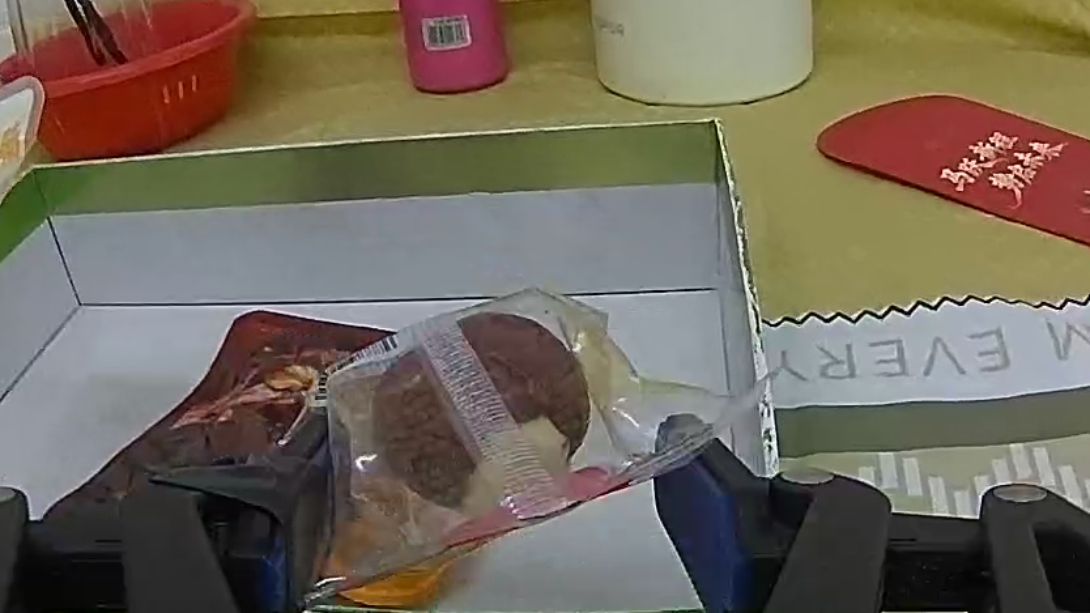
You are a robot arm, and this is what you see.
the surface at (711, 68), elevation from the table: 1.8cm
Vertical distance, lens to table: 19.5cm
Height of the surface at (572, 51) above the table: 0.0cm
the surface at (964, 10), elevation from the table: 2.0cm
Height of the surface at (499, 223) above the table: 3.6cm
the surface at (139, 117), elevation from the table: 2.7cm
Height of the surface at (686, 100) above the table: 0.0cm
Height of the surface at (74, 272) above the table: 2.1cm
